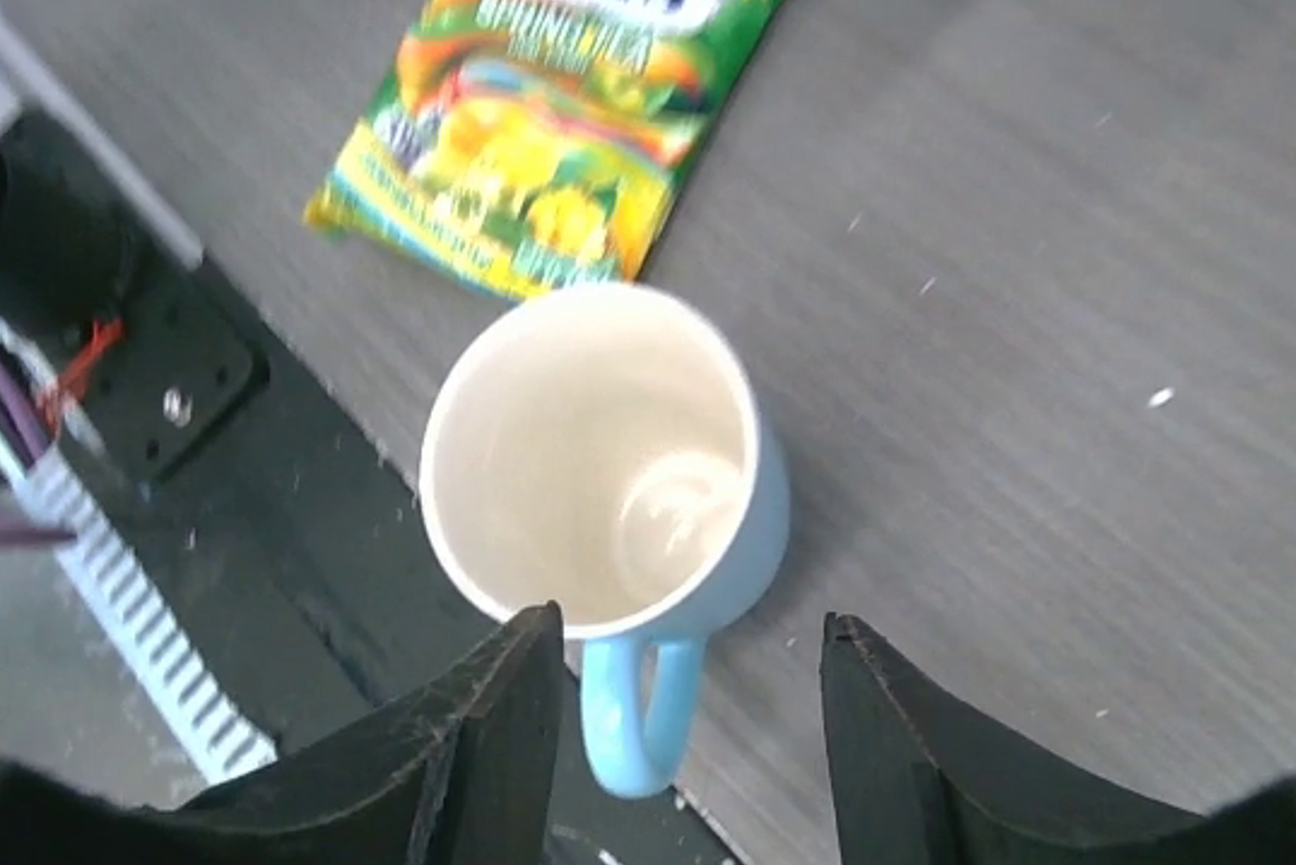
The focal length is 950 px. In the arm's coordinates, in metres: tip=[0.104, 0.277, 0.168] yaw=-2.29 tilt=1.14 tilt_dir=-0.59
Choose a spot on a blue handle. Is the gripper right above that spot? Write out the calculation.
Blue handle: at (634, 750)
Spot straight below the gripper: (830, 702)
Error right in the image ≈ -0.030 m
Error up in the image ≈ -0.016 m
Image right, in the arm's axes = (cos(yaw), sin(yaw)) = (cos(-2.29), sin(-2.29)) = (-0.659, -0.752)
Image up, in the arm's axes = (-sin(yaw), cos(yaw)) = (0.752, -0.659)
Move = error right × image right + error up × image up = -0.030 × (-0.659, -0.752) + (-0.016) × (0.752, -0.659) = (0.008, 0.033) m
Target = tip + move = (0.104, 0.277) + (0.008, 0.033) = (0.112, 0.310) m
Length of the move = √(0.008² + 0.033²) = 0.034 m
Lined up (within 0.02 m)? 0.034 ≥ 0.02, so no
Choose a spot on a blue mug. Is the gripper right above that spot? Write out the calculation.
Blue mug: at (601, 473)
Spot straight below the gripper: (830, 702)
Error right in the image ≈ -0.065 m
Error up in the image ≈ 0.069 m
Image right, in the arm's axes = (cos(yaw), sin(yaw)) = (cos(-2.29), sin(-2.29)) = (-0.659, -0.752)
Image up, in the arm's axes = (-sin(yaw), cos(yaw)) = (0.752, -0.659)
Move = error right × image right + error up × image up = -0.065 × (-0.659, -0.752) + 0.069 × (0.752, -0.659) = (0.095, 0.003) m
Target = tip + move = (0.104, 0.277) + (0.095, 0.003) = (0.199, 0.280) m
Length of the move = √(0.095² + 0.003²) = 0.095 m
Lined up (within 0.02 m)? 0.095 ≥ 0.02, so no
